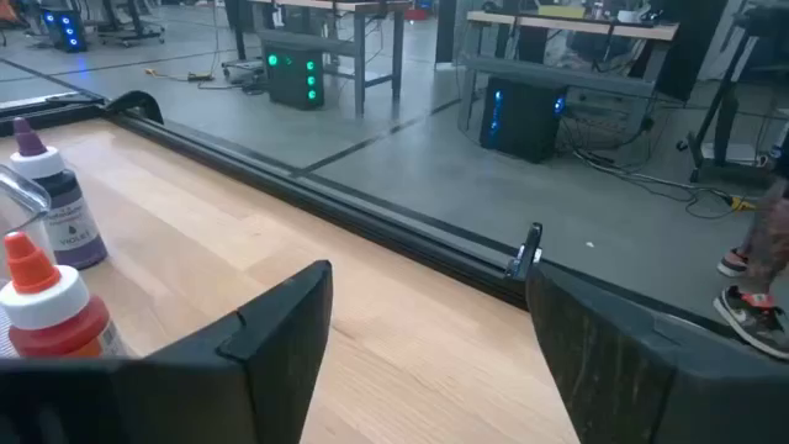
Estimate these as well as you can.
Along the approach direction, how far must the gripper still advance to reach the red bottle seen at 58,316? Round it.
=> 2 inches
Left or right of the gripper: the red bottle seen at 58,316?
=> left
